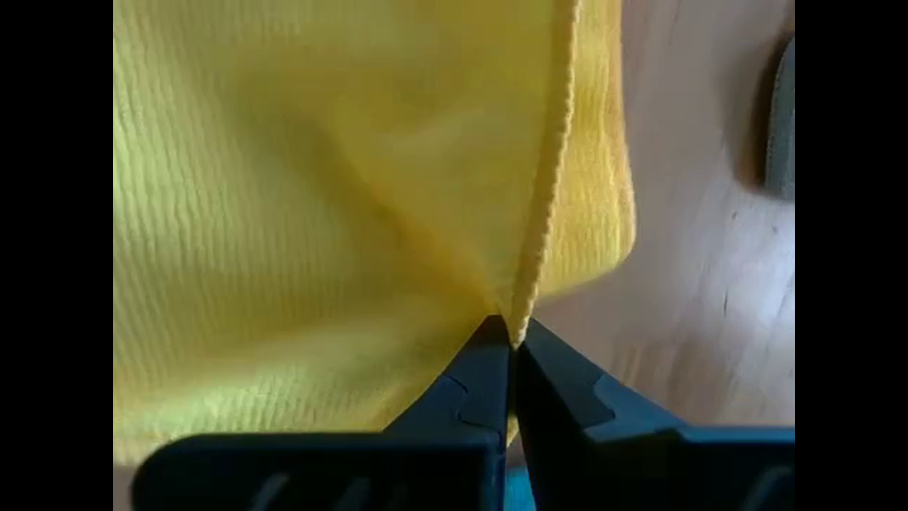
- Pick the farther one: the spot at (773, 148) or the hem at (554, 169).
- The spot at (773, 148) is farther.
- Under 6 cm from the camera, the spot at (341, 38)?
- no
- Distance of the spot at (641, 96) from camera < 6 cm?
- no
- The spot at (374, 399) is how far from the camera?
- About 12.8 cm from the camera.
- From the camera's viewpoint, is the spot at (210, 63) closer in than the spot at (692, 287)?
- yes
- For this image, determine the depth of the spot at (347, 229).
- Around 11.6 cm.
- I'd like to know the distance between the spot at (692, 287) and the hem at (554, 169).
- Best guess: 7.6 cm.
